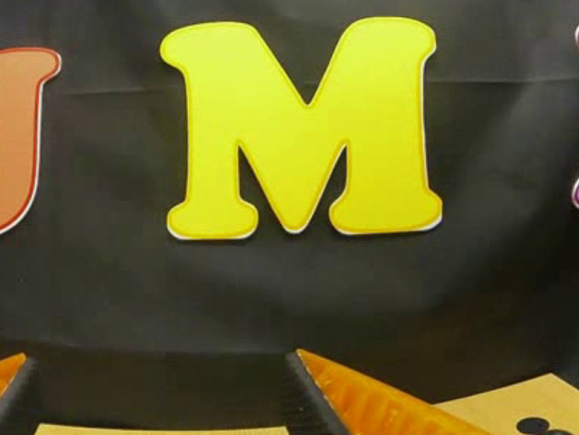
Which object lies further away from the lens, the point at (x=19, y=253) or the point at (x=482, y=262)? Answer in a sentence.
Answer: Between the point at (x=19, y=253) and the point at (x=482, y=262), the one lying at greater depth is the point at (x=482, y=262).
In terms of distance from the camera, does the point at (x=452, y=304) exceed the point at (x=55, y=201)? Write 1 for yes and 0 for no.
Answer: 1
How far does the camera sit from the point at (x=238, y=220)? Give it in millimeters. Answer in a sentence.
Answer: From the viewpoint of this photo, the point at (x=238, y=220) is 521 mm away.
What is the distance between the camera and the point at (x=23, y=221)? Give it in millimeters. Answer in a sentence.
Answer: The camera is separated from the point at (x=23, y=221) by 466 mm.
What depth does the camera see the point at (x=511, y=72) at? Give it in millimeters. Answer in a sentence.
Answer: Along the camera's viewing axis, the point at (x=511, y=72) is 573 mm out.
Length of the straight line joining the point at (x=511, y=72) and the point at (x=238, y=220)? Give it in millimeters. Answer in a sentence.
Answer: distance from the point at (x=511, y=72) to the point at (x=238, y=220) is roughly 441 mm
